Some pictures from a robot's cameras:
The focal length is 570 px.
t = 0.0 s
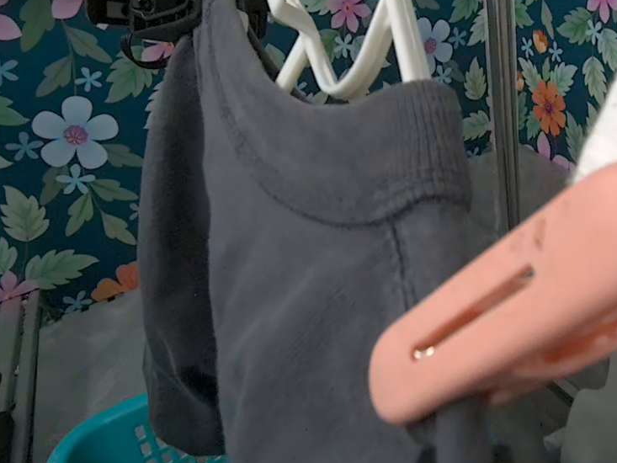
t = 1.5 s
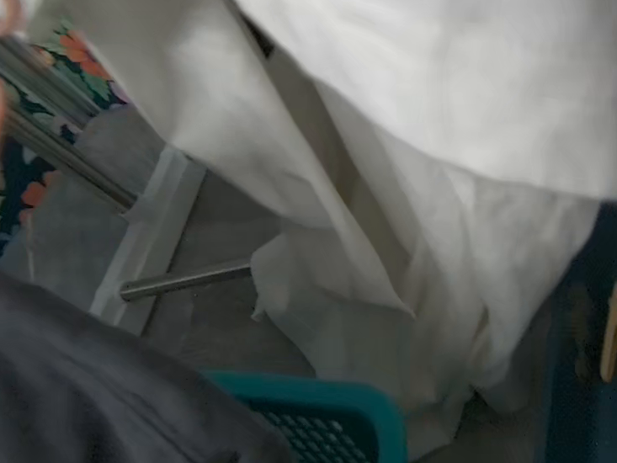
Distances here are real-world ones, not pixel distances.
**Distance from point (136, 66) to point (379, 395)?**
roughly 17.1cm

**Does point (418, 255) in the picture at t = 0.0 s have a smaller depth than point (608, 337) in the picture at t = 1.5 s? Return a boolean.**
true

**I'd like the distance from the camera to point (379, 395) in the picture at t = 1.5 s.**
roughly 28.0cm

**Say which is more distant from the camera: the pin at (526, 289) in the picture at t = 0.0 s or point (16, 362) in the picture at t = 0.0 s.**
point (16, 362) in the picture at t = 0.0 s

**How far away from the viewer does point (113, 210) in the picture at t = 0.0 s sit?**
roughly 85.0cm

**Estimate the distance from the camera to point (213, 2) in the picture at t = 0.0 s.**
roughly 24.4cm

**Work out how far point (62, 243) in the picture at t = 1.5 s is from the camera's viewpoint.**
roughly 78.4cm

